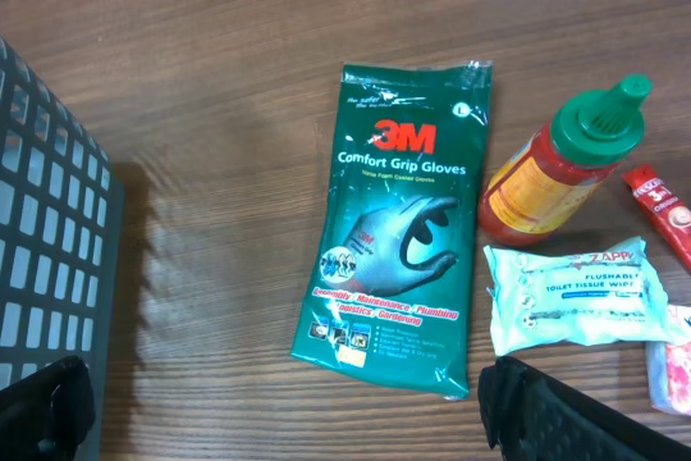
Compute the norm of the vector from the bottle seen at [545, 181] to the white packet seen at [586, 299]. Answer in centimetres. Leave out the unit.

10.8

narrower than 2 cm, the bottle?

no

Say which is nearer to the lens: the green ribbed lid or the bottle.

green ribbed lid

What distance separates the white packet seen at [586, 299] from the camera? Answer in centimetres. Leave out the unit.

29.7

